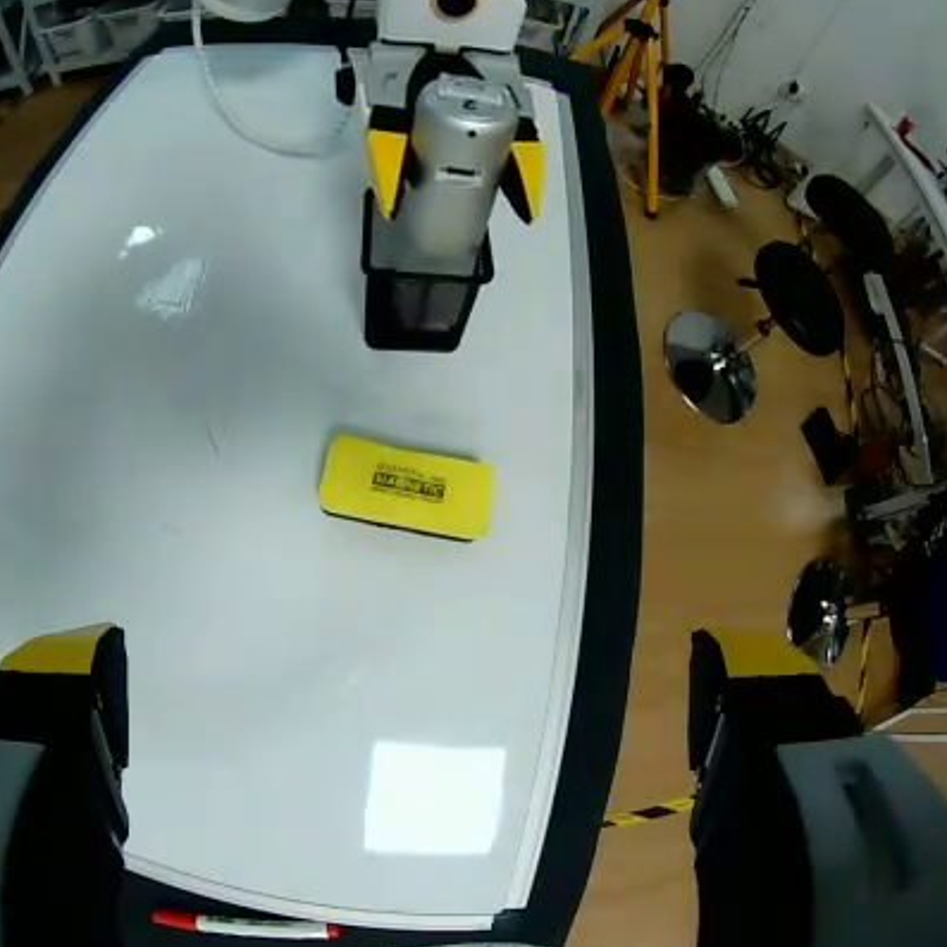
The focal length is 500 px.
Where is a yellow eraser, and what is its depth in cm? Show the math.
Position in the image: (382, 485)
Edges: (325, 472), (489, 505)
Size in the image = √((489 − 325)² + (505 − 472)²) = 167 px
Real size ≈ 10.6 cm
Distance = focal length × real size / size in the image = 500 × 10.6 / 167 = 31.7 cm
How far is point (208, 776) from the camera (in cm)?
25.6
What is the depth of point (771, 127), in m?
1.842
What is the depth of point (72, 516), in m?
0.307
